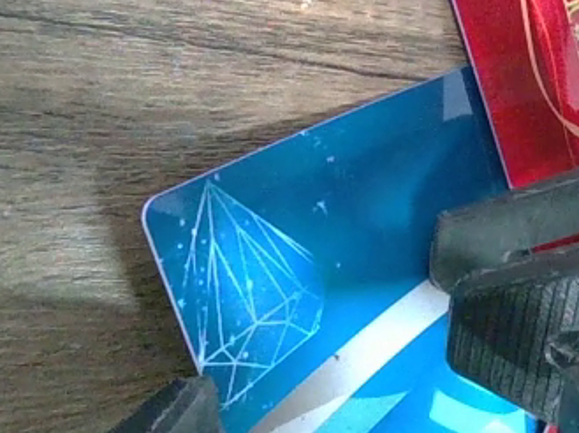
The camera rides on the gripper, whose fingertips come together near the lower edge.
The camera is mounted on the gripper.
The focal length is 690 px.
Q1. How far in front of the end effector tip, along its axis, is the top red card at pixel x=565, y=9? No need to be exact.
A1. 8 cm

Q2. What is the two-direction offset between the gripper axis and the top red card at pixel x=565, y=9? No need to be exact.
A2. 4 cm right; 4 cm up

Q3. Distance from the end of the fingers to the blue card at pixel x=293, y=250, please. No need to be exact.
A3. 3 cm

